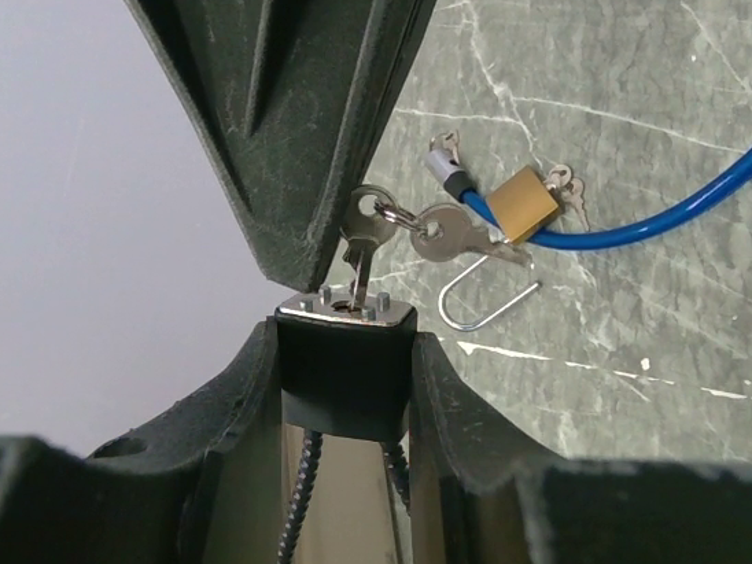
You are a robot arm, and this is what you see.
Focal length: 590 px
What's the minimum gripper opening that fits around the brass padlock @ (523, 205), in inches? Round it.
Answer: 2 inches.
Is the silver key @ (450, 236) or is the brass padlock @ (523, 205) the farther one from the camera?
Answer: The brass padlock.
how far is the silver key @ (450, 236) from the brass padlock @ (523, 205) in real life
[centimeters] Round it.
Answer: 33 centimeters.
